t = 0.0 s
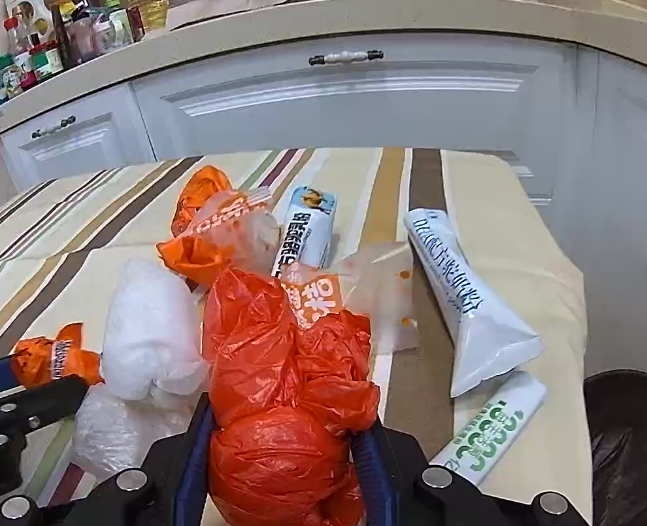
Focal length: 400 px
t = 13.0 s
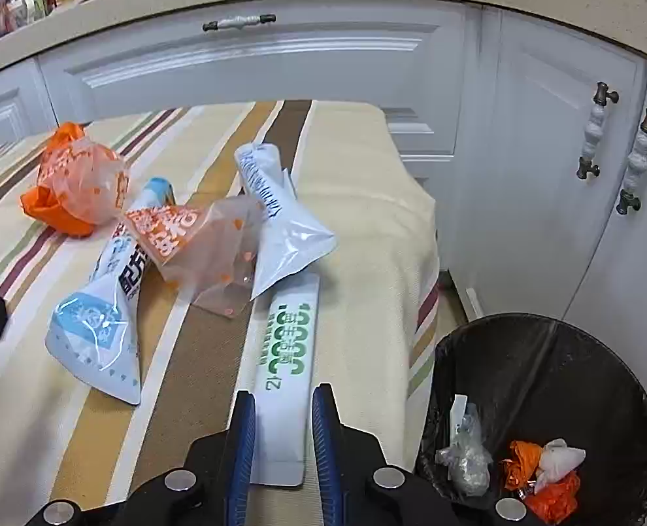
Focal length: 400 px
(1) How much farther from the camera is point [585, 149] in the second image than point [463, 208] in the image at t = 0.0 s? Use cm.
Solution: 7.0
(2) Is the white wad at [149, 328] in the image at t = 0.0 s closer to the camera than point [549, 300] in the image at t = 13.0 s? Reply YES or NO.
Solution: YES
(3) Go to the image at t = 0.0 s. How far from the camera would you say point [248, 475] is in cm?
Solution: 8.8
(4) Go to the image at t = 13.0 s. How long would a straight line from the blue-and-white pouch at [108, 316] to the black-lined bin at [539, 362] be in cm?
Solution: 42.1
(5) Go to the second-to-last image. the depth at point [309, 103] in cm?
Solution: 64.6
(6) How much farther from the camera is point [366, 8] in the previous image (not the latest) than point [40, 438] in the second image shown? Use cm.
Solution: 41.6
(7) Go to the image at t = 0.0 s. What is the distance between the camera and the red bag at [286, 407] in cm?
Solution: 10.1
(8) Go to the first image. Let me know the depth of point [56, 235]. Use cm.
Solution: 36.7
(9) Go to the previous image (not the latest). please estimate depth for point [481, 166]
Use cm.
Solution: 36.5
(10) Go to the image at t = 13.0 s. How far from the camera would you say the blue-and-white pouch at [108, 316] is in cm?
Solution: 13.9
